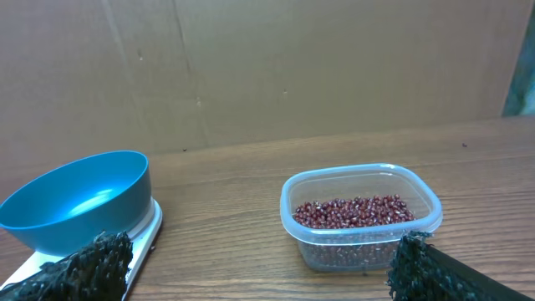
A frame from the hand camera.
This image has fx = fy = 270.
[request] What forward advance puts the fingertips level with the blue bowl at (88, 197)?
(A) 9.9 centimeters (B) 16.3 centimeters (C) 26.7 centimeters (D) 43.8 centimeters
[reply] (C) 26.7 centimeters
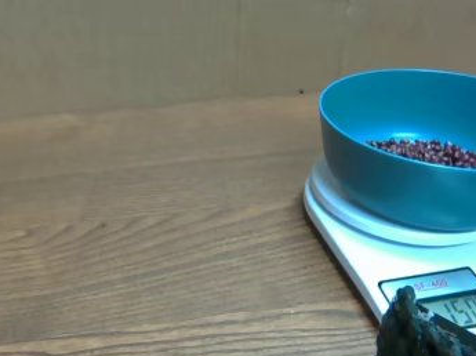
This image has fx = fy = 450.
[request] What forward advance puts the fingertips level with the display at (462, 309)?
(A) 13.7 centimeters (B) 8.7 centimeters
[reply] (A) 13.7 centimeters
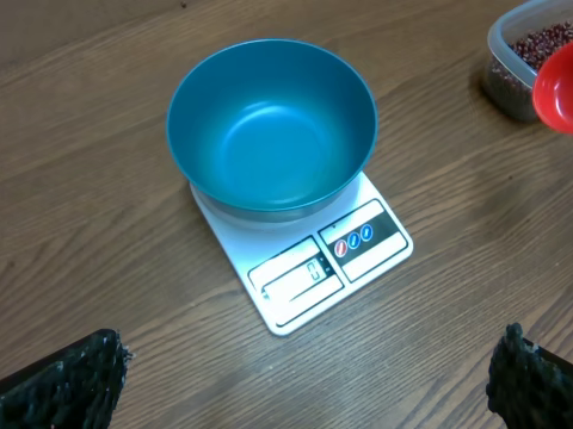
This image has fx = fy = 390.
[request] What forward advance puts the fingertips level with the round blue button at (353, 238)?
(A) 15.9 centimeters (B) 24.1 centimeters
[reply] (B) 24.1 centimeters
